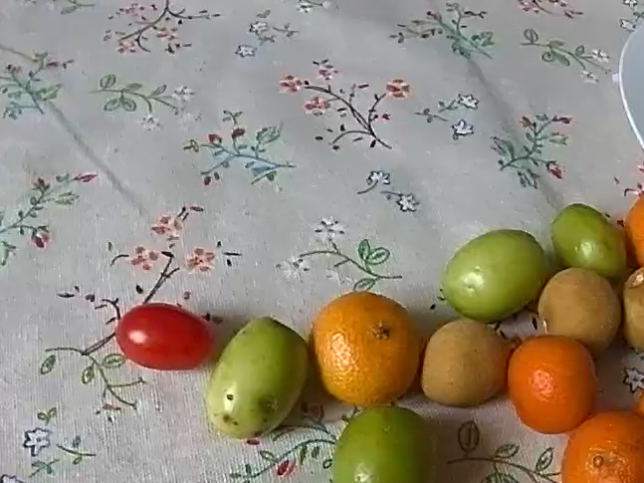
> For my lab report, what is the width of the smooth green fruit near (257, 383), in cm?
My estimate is 2.5 centimeters.
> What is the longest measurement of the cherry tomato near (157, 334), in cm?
That's around 3.0 centimeters.
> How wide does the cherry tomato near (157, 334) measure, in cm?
Best guess: 2.0 centimeters.
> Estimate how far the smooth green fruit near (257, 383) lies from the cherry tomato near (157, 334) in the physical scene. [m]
Roughly 0.037 meters.
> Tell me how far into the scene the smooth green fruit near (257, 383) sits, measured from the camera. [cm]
20.9 centimeters.
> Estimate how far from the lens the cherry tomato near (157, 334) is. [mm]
Somewhere near 225 millimeters.
